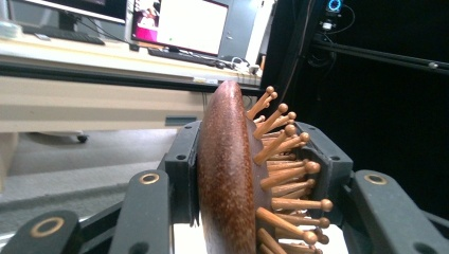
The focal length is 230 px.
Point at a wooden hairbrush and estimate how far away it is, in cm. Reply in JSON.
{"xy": [234, 178], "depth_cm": 6.8}
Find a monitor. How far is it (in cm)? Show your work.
Pixel: (180, 23)
Edges: (132, 13), (223, 30)
Span in pixels = sqrt((223 - 132)^2 + (30 - 13)^2) = 93 px
True span ≈ 59.7 cm
Distance from the camera = focal length * true span / span in pixels = 230 * 59.7 / 93 = 147.6 cm
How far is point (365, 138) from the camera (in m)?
1.139
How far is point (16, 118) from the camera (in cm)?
103.1
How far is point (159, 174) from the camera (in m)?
0.075
